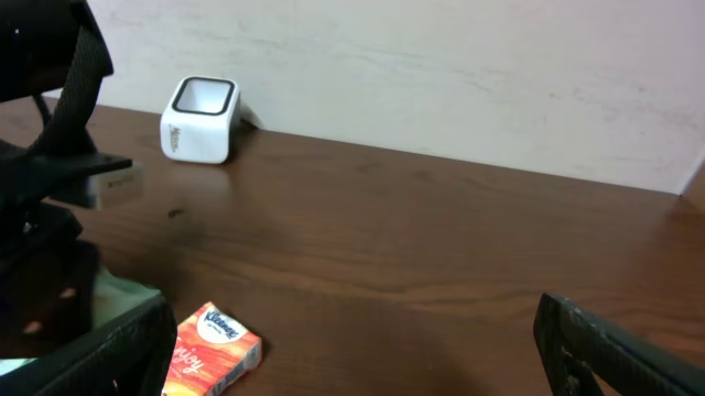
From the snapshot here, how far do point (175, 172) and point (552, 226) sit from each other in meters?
0.491

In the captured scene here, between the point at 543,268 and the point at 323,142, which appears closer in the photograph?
the point at 543,268

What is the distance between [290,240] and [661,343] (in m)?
0.352

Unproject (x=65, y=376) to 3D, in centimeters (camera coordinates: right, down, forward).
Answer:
(-4.8, 3.1, 6.0)

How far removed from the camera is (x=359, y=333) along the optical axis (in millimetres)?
284

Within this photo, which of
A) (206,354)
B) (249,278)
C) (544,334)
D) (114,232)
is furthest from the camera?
(114,232)

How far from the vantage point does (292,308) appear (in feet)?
0.976

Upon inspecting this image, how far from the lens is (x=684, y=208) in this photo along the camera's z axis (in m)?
0.553

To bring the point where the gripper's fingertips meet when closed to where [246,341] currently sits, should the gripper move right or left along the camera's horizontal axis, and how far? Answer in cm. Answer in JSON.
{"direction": "left", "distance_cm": 6.7}

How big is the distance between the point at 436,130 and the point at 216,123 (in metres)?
0.334

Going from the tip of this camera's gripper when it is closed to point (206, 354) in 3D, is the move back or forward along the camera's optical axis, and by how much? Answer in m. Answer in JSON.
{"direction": "forward", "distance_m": 0.124}

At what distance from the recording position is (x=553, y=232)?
0.447m

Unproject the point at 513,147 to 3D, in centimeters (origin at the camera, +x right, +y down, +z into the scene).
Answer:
(26.7, -7.9, 57.7)

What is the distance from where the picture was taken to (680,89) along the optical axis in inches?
20.11

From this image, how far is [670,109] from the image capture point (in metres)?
0.525

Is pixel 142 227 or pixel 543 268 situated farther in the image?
pixel 543 268

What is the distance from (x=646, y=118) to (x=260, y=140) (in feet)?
1.943

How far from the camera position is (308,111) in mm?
583

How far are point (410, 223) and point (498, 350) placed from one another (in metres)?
0.172

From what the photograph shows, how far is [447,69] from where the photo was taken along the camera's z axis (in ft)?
1.735

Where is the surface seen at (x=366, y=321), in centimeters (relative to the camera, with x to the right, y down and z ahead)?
(1.4, 10.4, 29.5)

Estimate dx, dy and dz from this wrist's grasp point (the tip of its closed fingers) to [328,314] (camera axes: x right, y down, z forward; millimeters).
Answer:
(-17, 63, 202)

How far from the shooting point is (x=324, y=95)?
56.7cm

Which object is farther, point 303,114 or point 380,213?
point 303,114

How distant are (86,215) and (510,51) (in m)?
0.568

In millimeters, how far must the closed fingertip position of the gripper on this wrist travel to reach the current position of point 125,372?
52

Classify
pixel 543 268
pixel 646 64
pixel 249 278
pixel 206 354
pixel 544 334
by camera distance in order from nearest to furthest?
pixel 544 334
pixel 206 354
pixel 249 278
pixel 543 268
pixel 646 64
